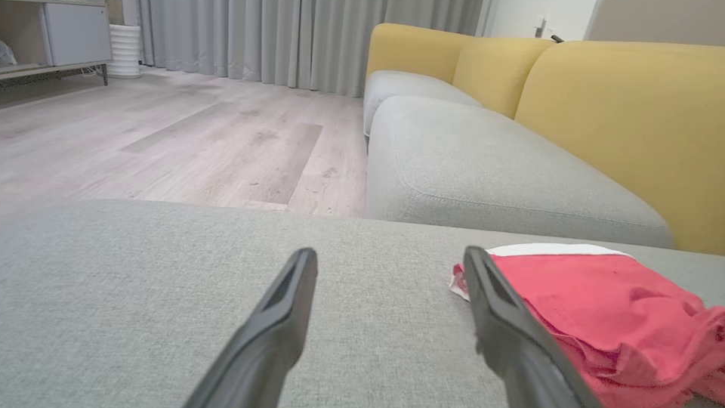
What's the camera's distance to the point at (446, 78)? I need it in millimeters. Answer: Its depth is about 2687 millimeters.
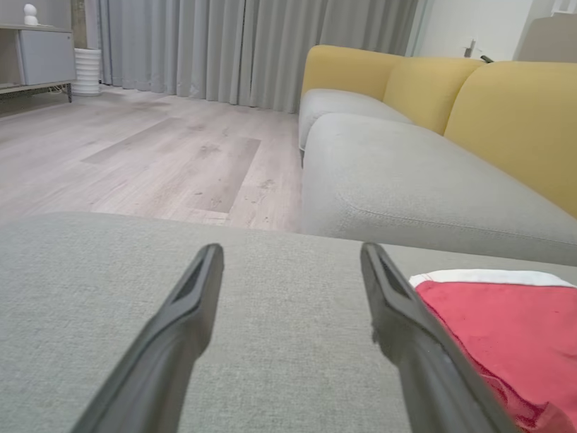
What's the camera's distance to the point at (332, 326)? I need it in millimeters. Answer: Its depth is about 260 millimeters.
